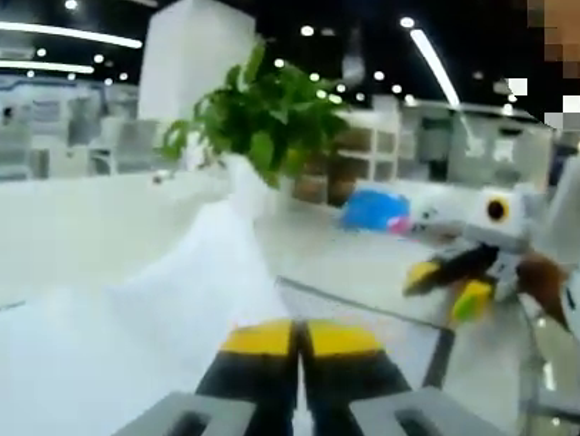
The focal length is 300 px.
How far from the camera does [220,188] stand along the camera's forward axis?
0.929 m

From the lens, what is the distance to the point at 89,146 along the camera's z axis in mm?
2213

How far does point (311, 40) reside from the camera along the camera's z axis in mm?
3950

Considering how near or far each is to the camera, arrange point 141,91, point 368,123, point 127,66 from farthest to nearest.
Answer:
1. point 127,66
2. point 141,91
3. point 368,123

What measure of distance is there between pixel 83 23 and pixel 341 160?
479.2 cm

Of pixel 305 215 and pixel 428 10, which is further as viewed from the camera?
pixel 428 10

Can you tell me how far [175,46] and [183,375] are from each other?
3468 mm

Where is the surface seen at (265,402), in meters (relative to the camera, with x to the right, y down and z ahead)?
(-0.006, 0.047, 0.067)

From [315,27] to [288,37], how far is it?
0.475m

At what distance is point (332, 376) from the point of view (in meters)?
0.075

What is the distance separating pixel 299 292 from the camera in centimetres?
33.9

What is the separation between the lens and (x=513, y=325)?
0.250m

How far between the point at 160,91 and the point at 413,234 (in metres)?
3.344

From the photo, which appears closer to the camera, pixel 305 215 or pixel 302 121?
pixel 302 121

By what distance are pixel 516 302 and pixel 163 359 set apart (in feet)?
1.284

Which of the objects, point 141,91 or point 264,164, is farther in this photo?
point 141,91

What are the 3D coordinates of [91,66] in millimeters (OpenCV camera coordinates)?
(-3405, -2439, 3847)

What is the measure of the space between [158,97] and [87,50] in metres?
2.428

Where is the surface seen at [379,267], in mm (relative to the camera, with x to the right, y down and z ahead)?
(128, 72, 419)

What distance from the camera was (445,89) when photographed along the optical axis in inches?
177.39

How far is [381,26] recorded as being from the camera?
3.296 metres

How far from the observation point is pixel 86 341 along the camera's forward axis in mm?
196

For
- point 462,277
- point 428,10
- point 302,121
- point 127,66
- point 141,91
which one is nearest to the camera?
point 462,277
